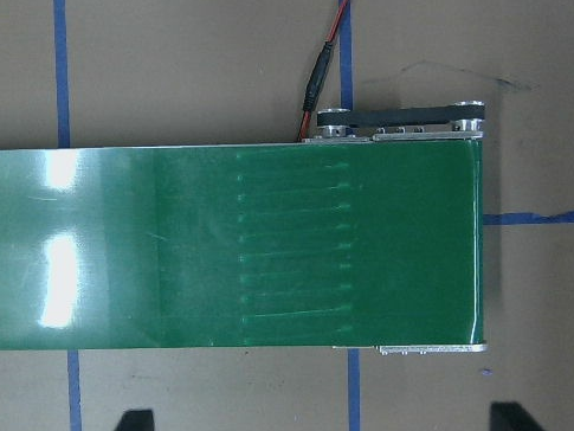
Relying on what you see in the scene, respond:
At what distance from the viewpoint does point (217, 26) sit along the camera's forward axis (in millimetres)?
455

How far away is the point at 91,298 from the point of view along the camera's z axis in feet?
1.329

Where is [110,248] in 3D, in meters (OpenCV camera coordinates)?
(-0.130, 0.024, 0.403)

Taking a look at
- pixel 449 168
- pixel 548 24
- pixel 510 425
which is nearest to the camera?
pixel 510 425

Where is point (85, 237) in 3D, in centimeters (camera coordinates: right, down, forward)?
(-14.9, 1.6, 40.3)

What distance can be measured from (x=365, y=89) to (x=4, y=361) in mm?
388

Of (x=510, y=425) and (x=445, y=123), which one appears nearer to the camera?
(x=510, y=425)

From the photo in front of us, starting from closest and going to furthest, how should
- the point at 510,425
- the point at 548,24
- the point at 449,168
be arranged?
the point at 510,425 < the point at 449,168 < the point at 548,24

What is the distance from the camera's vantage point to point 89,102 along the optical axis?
45.9cm

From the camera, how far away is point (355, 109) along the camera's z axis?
458mm

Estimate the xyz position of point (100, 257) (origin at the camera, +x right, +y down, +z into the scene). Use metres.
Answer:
(-0.139, 0.031, 0.404)

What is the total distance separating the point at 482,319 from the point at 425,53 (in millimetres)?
218

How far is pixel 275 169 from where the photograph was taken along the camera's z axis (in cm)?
39.8

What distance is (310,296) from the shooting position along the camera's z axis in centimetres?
40.4

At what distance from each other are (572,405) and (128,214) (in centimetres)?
40.2

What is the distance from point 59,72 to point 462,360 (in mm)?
419

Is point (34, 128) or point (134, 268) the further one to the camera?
point (34, 128)

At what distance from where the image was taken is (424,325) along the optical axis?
40.3 cm

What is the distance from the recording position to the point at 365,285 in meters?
0.402

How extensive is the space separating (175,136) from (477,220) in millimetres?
250

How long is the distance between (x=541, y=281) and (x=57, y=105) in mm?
435

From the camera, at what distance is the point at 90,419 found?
47.4cm

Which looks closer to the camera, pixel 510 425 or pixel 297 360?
pixel 510 425
